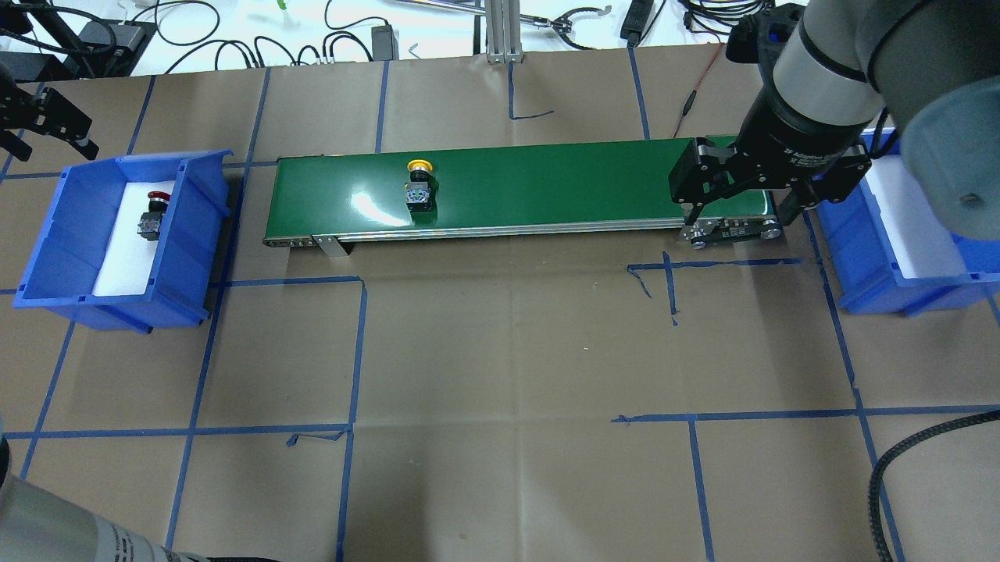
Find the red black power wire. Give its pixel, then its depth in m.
(689, 103), 1.001 m
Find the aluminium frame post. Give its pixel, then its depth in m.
(503, 19), 0.978 m
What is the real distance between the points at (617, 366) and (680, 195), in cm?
38.9
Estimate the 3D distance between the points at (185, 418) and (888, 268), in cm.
101.0
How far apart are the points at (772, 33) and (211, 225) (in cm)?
85.6
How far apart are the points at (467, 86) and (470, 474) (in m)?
0.708
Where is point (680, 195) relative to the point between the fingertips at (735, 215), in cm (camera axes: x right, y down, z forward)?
-7.0, -1.2, -5.2
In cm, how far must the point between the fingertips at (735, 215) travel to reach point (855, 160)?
11.6
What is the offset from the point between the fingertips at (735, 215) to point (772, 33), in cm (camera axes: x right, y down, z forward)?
-2.5, -12.3, -12.3
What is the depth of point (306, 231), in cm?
86.1
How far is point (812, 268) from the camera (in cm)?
86.3
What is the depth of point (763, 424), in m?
0.768
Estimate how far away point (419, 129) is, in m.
1.019
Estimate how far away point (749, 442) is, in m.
0.758
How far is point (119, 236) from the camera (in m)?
0.916
